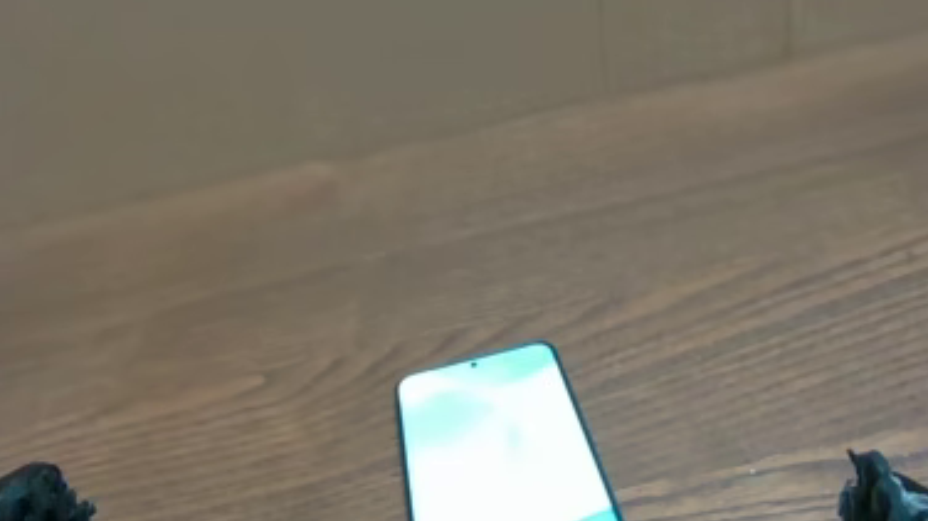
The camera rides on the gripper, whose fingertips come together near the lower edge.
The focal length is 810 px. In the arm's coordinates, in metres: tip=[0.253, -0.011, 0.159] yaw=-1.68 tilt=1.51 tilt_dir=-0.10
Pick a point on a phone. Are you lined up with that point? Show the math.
Phone: at (514, 512)
Where the gripper would land if lowered straight down: below the picture
Gap right in the picture ≈ -0.008 m
Gap up in the picture ≈ 0.136 m
Picture right, in the arm's axes = (cos(yaw), sin(yaw)) = (cos(-1.68), sin(-1.68)) = (-0.109, -0.994)
Picture up, in the arm's axes = (-sin(yaw), cos(yaw)) = (0.994, -0.109)
Move = gap right · picture right + gap up · picture up = -0.008 · (-0.109, -0.994) + 0.136 · (0.994, -0.109) = (0.136, -0.007) m
Goal = tip + move = (0.253, -0.011) + (0.136, -0.007) = (0.389, -0.018) m
Distance to move = √(0.136² + (-0.007)²) = 0.136 m
Lined up (within 0.02 m)? 0.136 ≥ 0.02, so no
